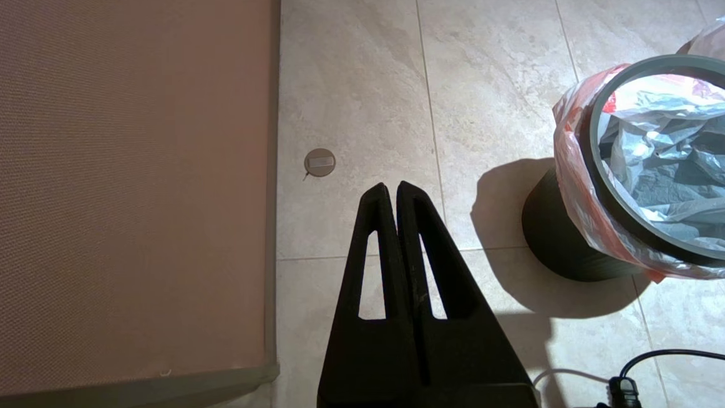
**Question:** Checking: how far is pixel (285, 205) from my camera right now in mm?
**Answer:** 734

**Question:** Depth reading at pixel (712, 143) in mm?
**Answer:** 524

**Question:** farther from camera: pixel (631, 254) or pixel (312, 193)?
**Answer:** pixel (312, 193)

**Question:** Pick the farther one: pixel (707, 79) or pixel (541, 238).
**Answer:** pixel (541, 238)

**Question:** From where this photo was taken, how far away is pixel (251, 290) in mm?
**Answer:** 554

